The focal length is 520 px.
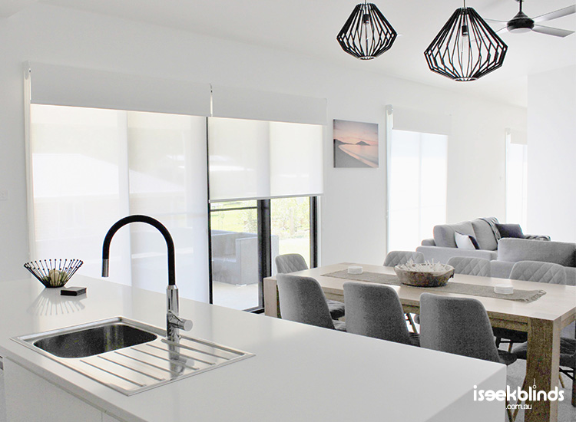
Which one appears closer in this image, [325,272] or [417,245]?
[325,272]

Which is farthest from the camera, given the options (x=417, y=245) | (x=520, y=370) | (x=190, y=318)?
(x=417, y=245)

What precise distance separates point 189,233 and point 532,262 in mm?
3107

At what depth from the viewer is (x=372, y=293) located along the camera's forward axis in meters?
3.17

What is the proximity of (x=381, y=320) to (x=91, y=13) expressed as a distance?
347 cm

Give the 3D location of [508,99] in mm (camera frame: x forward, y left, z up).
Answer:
(10023, -4213, 2140)

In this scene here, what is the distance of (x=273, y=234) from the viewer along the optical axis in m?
6.13

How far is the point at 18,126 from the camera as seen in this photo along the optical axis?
13.5 feet

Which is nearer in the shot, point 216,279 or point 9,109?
point 9,109

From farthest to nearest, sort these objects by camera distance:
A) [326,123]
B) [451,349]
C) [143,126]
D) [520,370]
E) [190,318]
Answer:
[326,123] → [143,126] → [520,370] → [451,349] → [190,318]

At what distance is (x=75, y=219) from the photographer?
4367 millimetres

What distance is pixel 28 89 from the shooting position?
13.4ft

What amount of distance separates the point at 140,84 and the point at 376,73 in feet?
12.3

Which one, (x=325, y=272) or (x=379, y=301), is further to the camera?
(x=325, y=272)

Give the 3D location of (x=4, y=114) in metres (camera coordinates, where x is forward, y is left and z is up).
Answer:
(4.04, 2.19, 0.74)

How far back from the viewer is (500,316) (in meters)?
2.92

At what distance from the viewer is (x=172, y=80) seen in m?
4.89

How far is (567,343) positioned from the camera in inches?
129

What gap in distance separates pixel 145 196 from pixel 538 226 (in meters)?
5.77

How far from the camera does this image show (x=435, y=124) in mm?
8359

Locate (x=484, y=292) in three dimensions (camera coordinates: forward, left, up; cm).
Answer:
(341, -128, -53)

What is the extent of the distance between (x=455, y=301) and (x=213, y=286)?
3.26 metres

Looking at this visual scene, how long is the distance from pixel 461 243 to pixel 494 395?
17.3 ft
